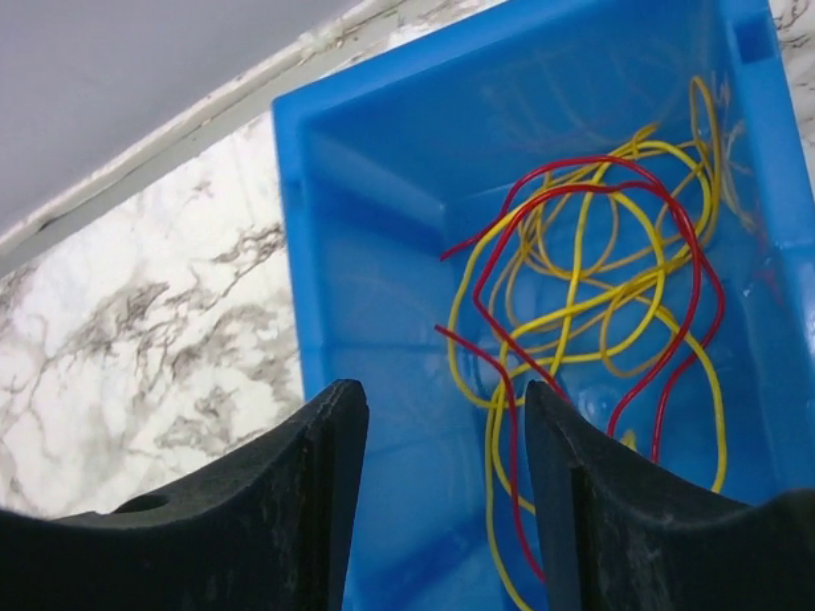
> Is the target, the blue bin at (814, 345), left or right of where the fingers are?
right
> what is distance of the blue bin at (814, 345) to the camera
13.2 cm
